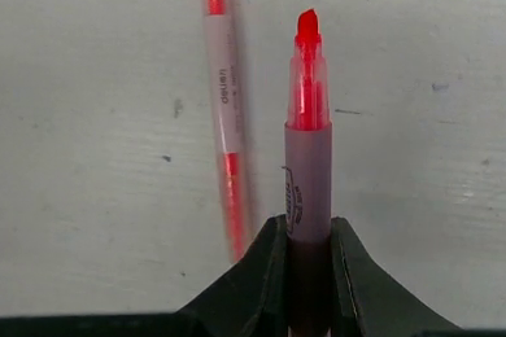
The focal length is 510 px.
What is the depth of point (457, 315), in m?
0.196
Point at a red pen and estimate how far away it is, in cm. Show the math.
Pixel: (308, 131)
Edges: (287, 205), (330, 205)
Size in pixels = 330 - 287 = 43 px
True size ≈ 1.0 cm
Depth = focal length * true size / size in pixels = 510 * 1.0 / 43 = 11.9 cm
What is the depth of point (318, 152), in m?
0.115
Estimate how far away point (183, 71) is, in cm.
18.5
